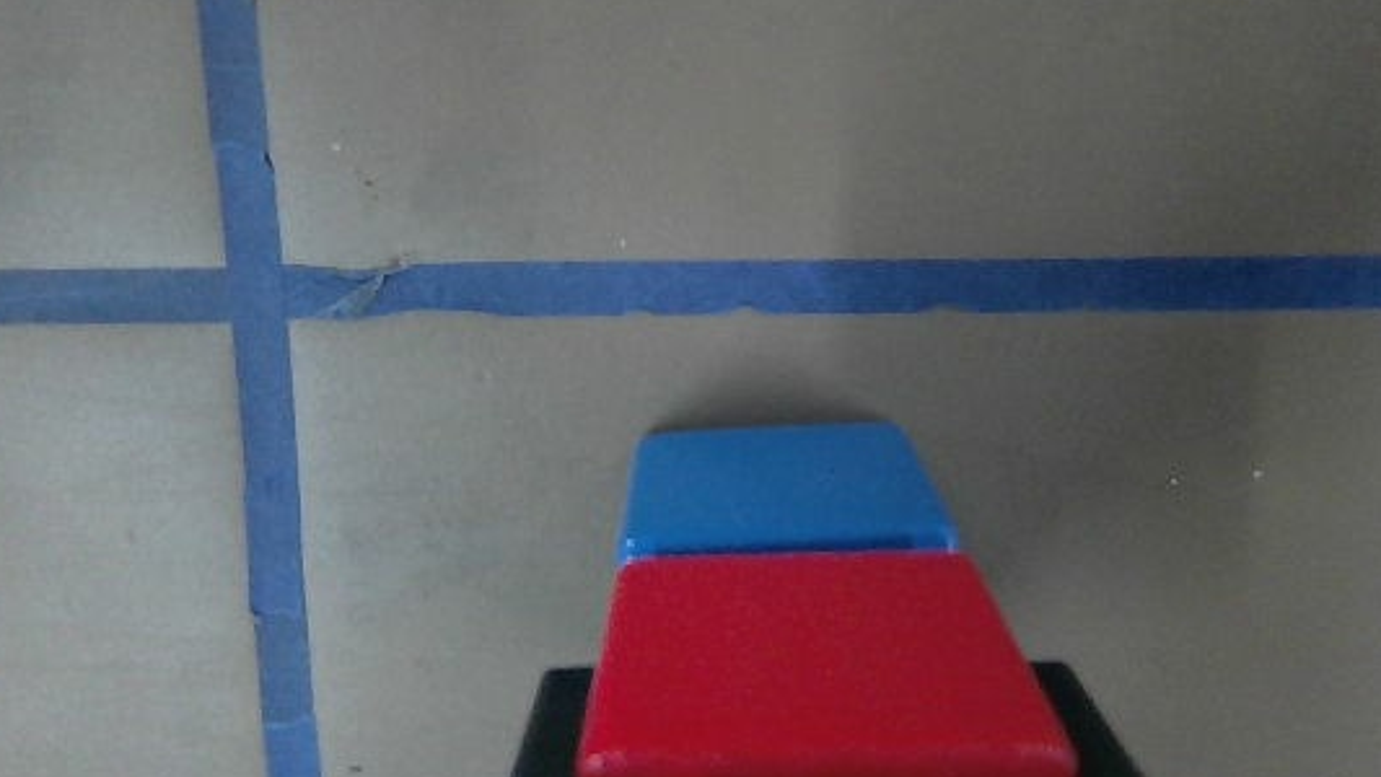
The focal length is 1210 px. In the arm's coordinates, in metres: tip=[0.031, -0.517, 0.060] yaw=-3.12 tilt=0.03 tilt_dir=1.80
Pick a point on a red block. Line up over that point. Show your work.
Red block: pixel (822, 734)
Spot straight below the gripper: (803, 728)
Offset right in the image ≈ -0.001 m
Offset up in the image ≈ 0.018 m
Image right, in the arm's axes = (cos(yaw), sin(yaw)) = (cos(-3.12), sin(-3.12)) = (-1.000, -0.022)
Image up, in the arm's axes = (-sin(yaw), cos(yaw)) = (0.022, -1.000)
Move = offset right × image right + offset up × image up = -0.001 × (-1.000, -0.022) + 0.018 × (0.022, -1.000) = (0.001, -0.018) m
Goal = tip + move = (0.031, -0.517) + (0.001, -0.018) = (0.032, -0.535) m
Length of the move = √(0.001² + (-0.018)²) = 0.018 m
Lined up already (within 0.02 m)? 0.018 < 0.02, so yes
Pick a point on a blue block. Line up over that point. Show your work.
Blue block: pixel (781, 488)
Spot straight below the gripper: (803, 728)
Offset right in the image ≈ -0.001 m
Offset up in the image ≈ 0.023 m
Image right, in the arm's axes = (cos(yaw), sin(yaw)) = (cos(-3.12), sin(-3.12)) = (-1.000, -0.022)
Image up, in the arm's axes = (-sin(yaw), cos(yaw)) = (0.022, -1.000)
Move = offset right × image right + offset up × image up = -0.001 × (-1.000, -0.022) + 0.023 × (0.022, -1.000) = (0.002, -0.023) m
Goal = tip + move = (0.031, -0.517) + (0.002, -0.023) = (0.033, -0.540) m
Length of the move = √(0.002² + (-0.023)²) = 0.023 m
Lined up already (within 0.02 m)? 0.023 ≥ 0.02, so no
